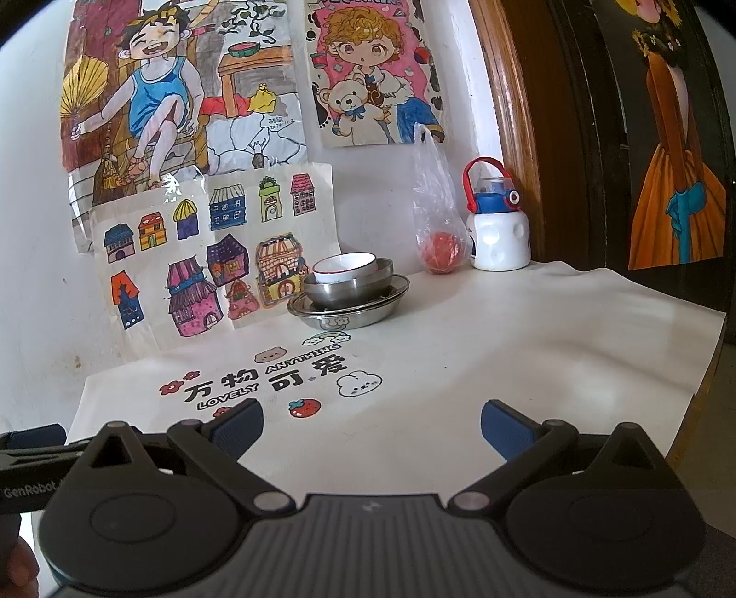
[request] Kindly provide the distance between the red handle at column 467, row 186 and the spot at column 104, row 225. Answer in a sentence.
[reply] The distance from the red handle at column 467, row 186 to the spot at column 104, row 225 is 56.8cm.
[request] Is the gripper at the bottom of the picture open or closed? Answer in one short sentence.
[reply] The gripper is open, with its two jaws wide apart.
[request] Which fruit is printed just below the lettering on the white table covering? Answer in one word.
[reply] Strawberry
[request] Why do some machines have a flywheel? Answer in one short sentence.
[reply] A flywheel stores spinning energy and helps keep the machine turning smoothly.
[request] How far off is the white printed mat at column 460, row 368 from the red fruit at column 442, row 254? Answer in a sentence.
[reply] The 3D distance between the red fruit at column 442, row 254 and the white printed mat at column 460, row 368 comes to 29.2cm.
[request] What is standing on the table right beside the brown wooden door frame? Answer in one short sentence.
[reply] It is a white bottle with a blue and red top.
[request] Need depth of the red handle at column 467, row 186 from the camera. Answer in a sentence.
[reply] The z-distance from the camera to the red handle at column 467, row 186 is 52.4cm.
[request] the spot at column 588, row 459 or the white printed mat at column 460, row 368 nearer to camera
Answer in a sentence.
[reply] In this photo, of the spot at column 588, row 459 and the white printed mat at column 460, row 368, the one closer to the camera is the spot at column 588, row 459.
